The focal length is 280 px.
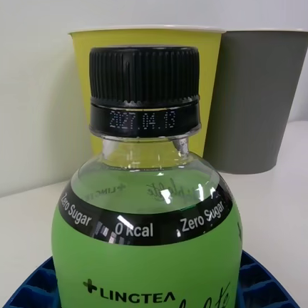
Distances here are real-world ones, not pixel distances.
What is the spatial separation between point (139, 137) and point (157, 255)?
0.105ft

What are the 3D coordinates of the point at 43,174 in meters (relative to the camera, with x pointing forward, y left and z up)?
(0.462, 0.184, -0.035)

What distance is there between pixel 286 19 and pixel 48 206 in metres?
0.67

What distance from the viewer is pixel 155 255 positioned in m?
0.07

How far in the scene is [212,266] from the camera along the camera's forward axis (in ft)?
0.25

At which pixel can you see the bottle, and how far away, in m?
(147,266), 0.071 m

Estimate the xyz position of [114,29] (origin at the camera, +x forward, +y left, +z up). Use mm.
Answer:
(297, 41, 131)

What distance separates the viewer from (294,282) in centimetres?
26.3

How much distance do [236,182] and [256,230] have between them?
0.430ft

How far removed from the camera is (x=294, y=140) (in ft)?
2.21

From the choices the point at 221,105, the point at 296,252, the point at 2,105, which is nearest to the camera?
the point at 296,252

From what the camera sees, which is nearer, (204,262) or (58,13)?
(204,262)

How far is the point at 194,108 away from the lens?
0.274 ft

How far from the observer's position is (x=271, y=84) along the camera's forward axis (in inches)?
16.84

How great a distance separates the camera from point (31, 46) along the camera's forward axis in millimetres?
396

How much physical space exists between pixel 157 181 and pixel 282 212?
0.35 metres

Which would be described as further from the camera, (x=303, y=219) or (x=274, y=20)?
(x=274, y=20)

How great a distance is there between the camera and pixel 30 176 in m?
0.45
